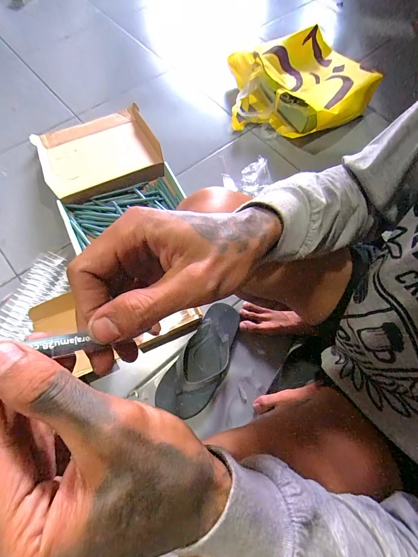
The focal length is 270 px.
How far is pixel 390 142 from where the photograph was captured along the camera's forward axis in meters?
0.269

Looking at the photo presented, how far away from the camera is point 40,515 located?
10.1 centimetres

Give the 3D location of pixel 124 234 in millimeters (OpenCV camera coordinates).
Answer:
(-47, -24, 150)

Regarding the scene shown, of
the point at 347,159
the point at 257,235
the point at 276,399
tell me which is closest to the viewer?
the point at 257,235

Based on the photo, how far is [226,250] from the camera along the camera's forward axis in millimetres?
159

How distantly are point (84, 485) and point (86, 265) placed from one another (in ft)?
0.333

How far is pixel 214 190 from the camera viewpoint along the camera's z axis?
0.928 ft

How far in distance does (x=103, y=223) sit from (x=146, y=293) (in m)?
0.624

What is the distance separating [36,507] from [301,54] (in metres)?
1.128

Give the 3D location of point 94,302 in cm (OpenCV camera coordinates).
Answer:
(-6.6, 1.4, 15.5)

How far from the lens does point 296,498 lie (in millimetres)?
163

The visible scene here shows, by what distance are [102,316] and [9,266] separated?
67.3 cm

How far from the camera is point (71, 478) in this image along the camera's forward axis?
10.8 centimetres

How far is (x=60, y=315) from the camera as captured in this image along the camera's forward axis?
0.617m

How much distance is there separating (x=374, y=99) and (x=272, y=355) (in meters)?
0.865

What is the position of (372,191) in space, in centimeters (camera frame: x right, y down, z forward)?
(18.1, -9.7, 29.9)

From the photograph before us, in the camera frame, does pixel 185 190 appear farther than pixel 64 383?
Yes

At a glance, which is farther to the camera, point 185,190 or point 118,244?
point 185,190

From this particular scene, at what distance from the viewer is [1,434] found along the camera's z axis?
0.363ft

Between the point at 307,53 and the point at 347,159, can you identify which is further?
the point at 307,53

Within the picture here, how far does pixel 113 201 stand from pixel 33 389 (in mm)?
674

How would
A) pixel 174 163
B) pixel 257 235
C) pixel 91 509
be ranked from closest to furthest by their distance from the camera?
pixel 91 509
pixel 257 235
pixel 174 163

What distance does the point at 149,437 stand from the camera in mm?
119
